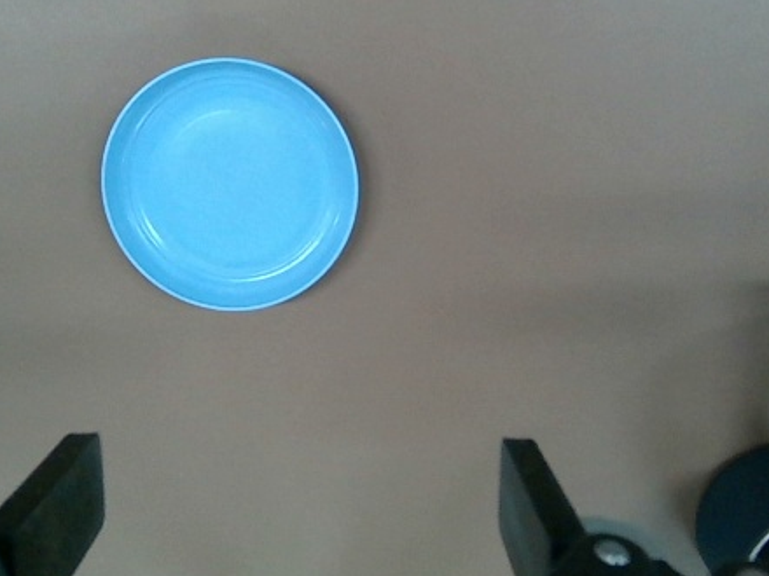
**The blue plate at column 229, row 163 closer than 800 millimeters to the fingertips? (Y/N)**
Y.

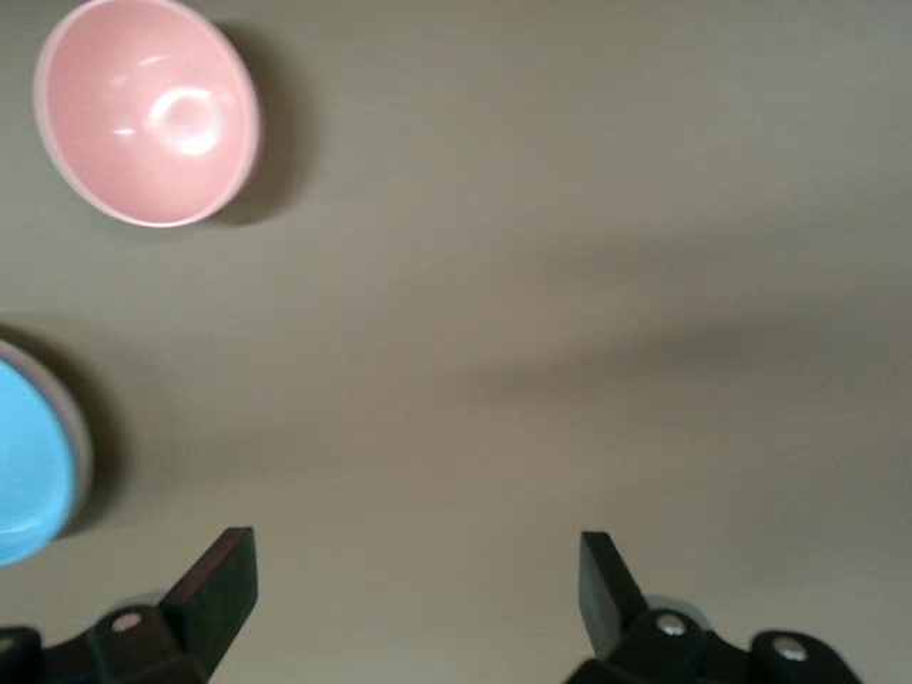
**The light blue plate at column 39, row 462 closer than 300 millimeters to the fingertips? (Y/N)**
N.

